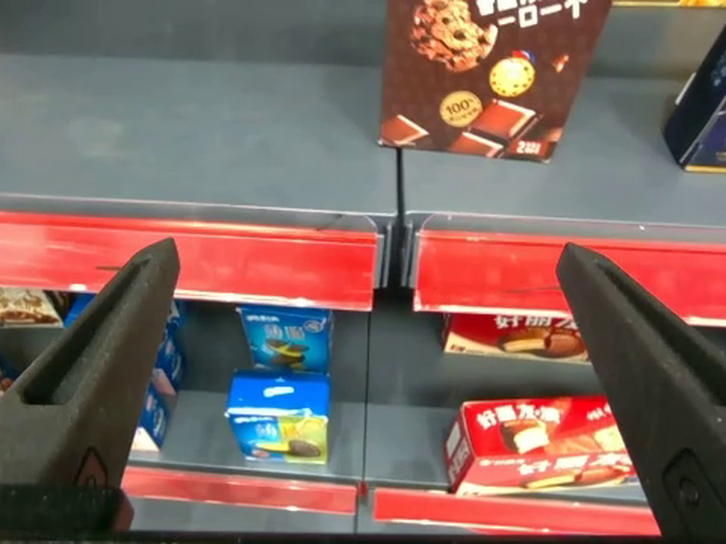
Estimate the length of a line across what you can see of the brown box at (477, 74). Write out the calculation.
True size ≈ 8.7 cm
Endpoints: (385, 68), (581, 81)
Size in pixels = sqrt((581 - 385)^2 + (81 - 68)^2) = 196 px
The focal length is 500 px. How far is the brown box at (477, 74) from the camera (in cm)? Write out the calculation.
Distance from the camera = focal length * true size / size in pixels = 500 * 8.7 / 196 = 22.2 cm
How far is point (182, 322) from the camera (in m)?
0.673
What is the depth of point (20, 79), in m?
0.319
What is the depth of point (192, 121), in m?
0.284
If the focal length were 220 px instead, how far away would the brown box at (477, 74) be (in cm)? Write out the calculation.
Distance from the camera = focal length * true size / size in pixels = 220 * 8.7 / 196 = 9.8 cm
